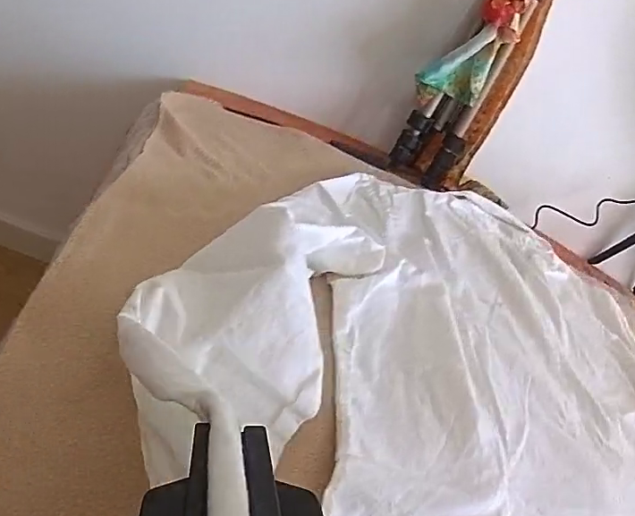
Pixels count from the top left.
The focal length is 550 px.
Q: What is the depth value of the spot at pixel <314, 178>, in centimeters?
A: Approximately 51.0 cm.
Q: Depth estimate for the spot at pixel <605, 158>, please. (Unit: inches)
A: About 28.0 in.
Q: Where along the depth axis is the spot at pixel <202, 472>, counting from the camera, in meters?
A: Its depth is about 0.094 m.
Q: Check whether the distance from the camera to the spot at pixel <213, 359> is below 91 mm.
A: no
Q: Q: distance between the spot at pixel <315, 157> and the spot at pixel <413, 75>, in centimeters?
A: I'd say 20.5 cm.
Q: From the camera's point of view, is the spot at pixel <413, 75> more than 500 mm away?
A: yes
